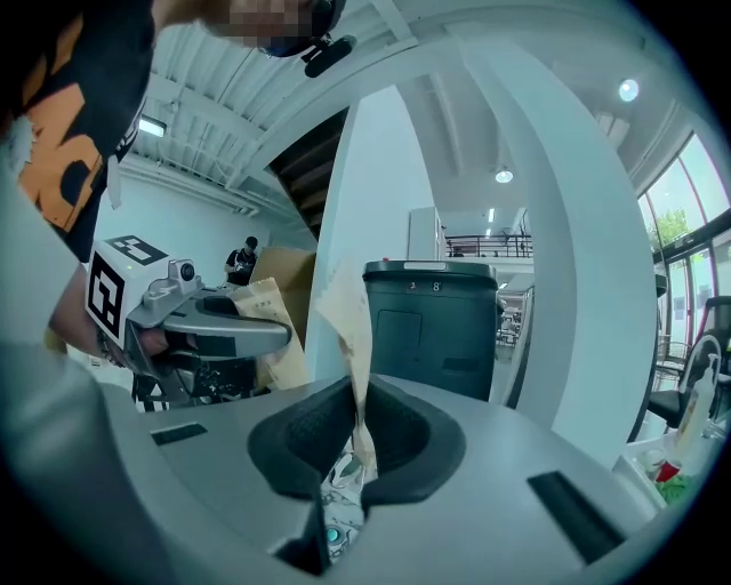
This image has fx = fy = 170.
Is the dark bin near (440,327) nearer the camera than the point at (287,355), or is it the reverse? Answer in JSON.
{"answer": "point at (287,355)"}
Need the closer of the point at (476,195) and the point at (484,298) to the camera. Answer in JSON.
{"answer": "point at (484,298)"}
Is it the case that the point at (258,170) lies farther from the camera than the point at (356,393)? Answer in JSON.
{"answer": true}
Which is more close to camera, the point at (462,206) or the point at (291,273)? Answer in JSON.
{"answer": "point at (291,273)"}
